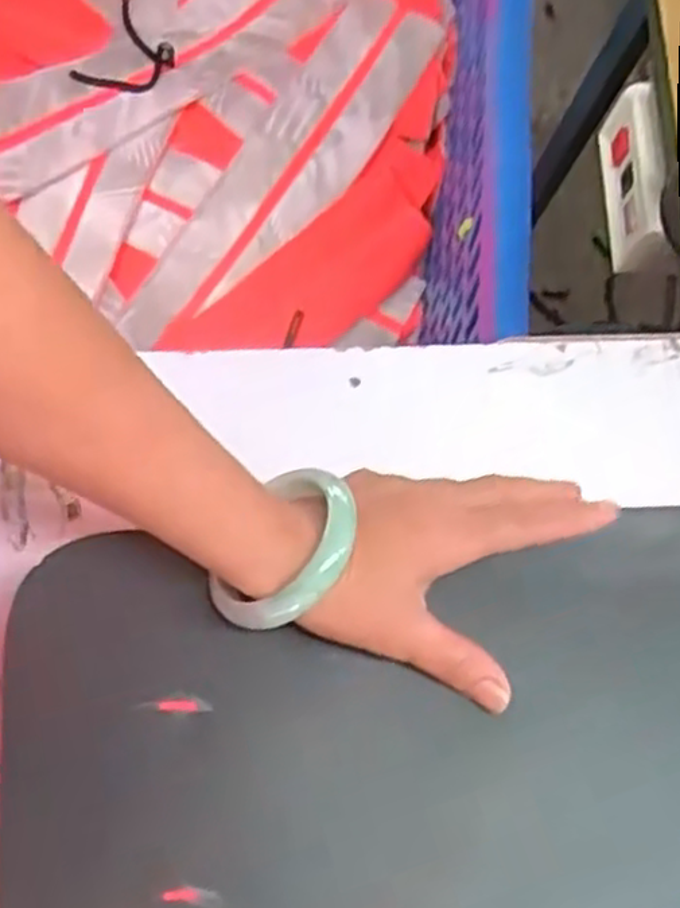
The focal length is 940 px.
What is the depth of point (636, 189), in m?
0.604
